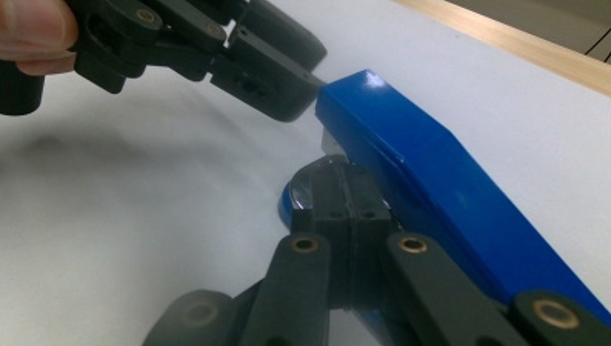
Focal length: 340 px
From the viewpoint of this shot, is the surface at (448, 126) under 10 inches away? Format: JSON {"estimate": true}
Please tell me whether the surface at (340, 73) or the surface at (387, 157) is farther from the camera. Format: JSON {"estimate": "surface at (340, 73)"}
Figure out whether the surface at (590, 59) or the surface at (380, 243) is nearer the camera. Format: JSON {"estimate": "surface at (380, 243)"}
